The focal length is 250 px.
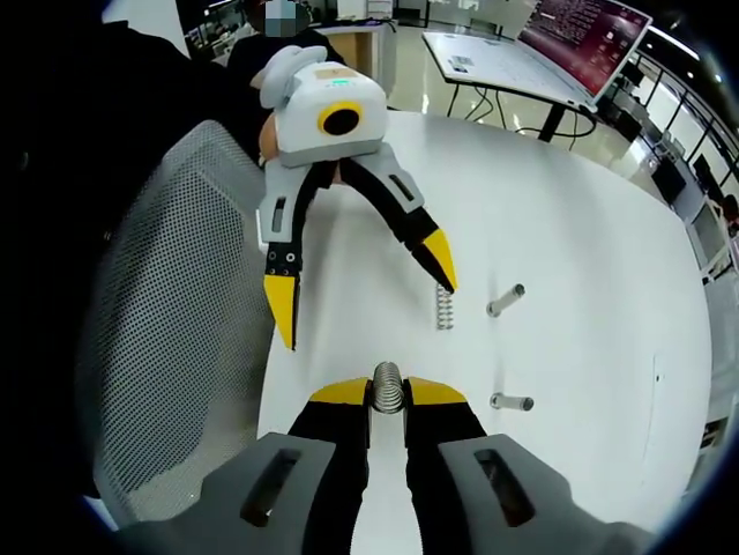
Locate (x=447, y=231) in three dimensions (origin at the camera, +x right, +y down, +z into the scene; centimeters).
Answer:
(7.9, -4.5, 27.5)

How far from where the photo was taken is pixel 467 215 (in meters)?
0.29

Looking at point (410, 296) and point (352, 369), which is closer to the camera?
point (352, 369)

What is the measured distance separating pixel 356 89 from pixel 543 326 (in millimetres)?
280

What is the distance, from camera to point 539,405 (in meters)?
0.18

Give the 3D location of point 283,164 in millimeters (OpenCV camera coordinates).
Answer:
(-67, -74, 150)

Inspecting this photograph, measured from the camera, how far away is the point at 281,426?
18.5 cm

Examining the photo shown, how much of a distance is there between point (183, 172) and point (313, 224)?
0.16 m

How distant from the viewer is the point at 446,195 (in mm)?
299

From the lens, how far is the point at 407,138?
0.36 metres

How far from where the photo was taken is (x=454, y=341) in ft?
0.72

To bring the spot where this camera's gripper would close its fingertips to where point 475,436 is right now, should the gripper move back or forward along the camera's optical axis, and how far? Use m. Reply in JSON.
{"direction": "back", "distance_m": 0.068}

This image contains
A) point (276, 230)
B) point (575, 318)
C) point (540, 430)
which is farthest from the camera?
point (575, 318)

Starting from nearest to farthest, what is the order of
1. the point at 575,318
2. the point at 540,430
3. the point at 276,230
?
the point at 276,230
the point at 540,430
the point at 575,318

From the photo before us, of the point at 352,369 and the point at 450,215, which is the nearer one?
the point at 352,369

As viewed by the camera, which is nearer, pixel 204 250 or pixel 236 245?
pixel 204 250

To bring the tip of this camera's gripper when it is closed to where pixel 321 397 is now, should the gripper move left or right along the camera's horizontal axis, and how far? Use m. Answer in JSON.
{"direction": "left", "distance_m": 0.027}

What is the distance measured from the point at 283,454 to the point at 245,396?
0.24m

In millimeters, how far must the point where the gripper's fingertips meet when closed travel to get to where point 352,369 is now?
94

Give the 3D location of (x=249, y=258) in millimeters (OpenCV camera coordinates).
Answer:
(-145, -14, 247)

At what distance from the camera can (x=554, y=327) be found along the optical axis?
221mm

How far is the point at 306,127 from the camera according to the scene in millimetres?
123

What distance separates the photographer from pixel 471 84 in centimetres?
23.6

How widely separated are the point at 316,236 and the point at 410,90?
88.43 inches

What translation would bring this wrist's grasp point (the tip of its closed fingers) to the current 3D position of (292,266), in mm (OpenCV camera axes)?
(-58, -64, 21)

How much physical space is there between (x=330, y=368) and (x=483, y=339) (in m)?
0.15

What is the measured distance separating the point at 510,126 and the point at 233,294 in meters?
2.18
